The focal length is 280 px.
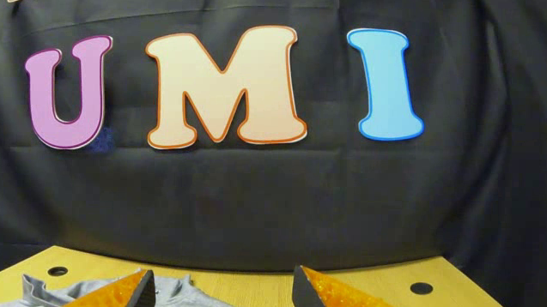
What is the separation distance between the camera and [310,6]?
614mm

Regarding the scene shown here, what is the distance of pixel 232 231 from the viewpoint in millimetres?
612

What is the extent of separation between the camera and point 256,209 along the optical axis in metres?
0.611

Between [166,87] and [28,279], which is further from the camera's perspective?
[166,87]

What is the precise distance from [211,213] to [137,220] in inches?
7.63

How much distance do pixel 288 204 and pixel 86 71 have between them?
0.607 m

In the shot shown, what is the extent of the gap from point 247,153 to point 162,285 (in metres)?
0.383

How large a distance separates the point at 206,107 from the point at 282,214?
12.79 inches

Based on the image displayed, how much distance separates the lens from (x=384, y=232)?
62.1cm

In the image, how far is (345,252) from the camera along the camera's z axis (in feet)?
2.039

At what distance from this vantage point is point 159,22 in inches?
22.48

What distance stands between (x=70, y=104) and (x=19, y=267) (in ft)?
1.751

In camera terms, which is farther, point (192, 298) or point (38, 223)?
point (38, 223)

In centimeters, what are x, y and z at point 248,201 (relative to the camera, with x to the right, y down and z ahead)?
(-5.4, 12.2, 60.9)

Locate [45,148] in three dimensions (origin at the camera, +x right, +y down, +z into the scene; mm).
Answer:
(-609, -20, 559)

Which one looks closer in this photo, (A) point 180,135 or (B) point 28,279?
(B) point 28,279

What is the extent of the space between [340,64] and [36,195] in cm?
92.2

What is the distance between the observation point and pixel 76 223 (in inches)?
23.16

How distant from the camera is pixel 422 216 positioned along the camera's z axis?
2.045 ft

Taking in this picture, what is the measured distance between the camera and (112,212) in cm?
59.5

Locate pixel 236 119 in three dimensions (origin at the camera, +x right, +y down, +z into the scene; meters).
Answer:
(-0.080, -0.086, 0.602)
